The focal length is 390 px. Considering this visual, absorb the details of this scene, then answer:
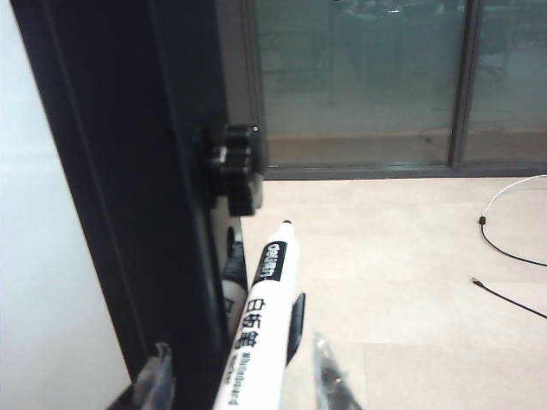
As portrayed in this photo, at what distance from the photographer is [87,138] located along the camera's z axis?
7.9 cm

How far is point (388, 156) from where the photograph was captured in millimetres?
2169

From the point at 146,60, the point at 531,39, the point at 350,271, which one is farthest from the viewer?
the point at 531,39

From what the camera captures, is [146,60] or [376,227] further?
[376,227]

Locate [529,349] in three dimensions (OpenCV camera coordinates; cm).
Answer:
(74.6, 42.3, 113.9)

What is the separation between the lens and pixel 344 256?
5.235 feet

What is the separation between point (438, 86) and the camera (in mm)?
1978

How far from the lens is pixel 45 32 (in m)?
0.073

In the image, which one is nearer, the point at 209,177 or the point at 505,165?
the point at 209,177

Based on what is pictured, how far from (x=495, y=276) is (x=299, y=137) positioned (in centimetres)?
117.1

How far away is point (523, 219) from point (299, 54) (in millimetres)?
1312

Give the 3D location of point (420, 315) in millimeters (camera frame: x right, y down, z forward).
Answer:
(479, 360, 1284)

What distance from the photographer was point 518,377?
1058 mm

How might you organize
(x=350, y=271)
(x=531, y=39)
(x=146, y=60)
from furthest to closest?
1. (x=531, y=39)
2. (x=350, y=271)
3. (x=146, y=60)

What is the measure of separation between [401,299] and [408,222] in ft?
1.793

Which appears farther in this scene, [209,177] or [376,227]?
[376,227]

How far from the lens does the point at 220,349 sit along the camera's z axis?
10.4cm

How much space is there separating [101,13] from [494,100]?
2287 mm

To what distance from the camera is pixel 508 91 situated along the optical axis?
195.7 centimetres

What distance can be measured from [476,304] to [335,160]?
1.116m

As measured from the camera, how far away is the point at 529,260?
1.516 m

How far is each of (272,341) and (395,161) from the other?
220.0 centimetres

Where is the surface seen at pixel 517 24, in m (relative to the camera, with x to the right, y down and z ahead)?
(1.133, -0.840, 1.814)
